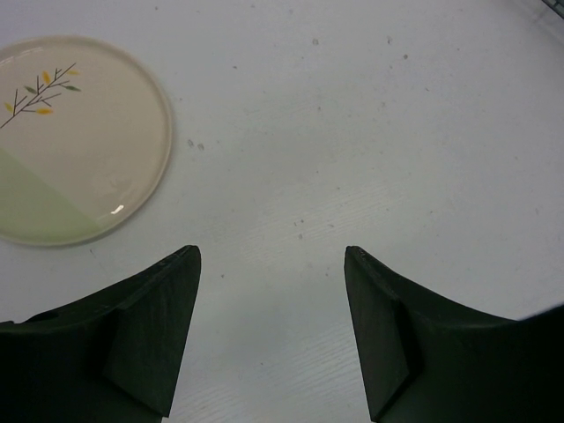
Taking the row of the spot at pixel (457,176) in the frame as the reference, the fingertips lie below it.
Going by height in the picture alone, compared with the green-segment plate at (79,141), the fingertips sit lower.
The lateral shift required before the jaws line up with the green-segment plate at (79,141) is 19.2cm to the left.
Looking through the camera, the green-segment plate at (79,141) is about 33.0cm away.
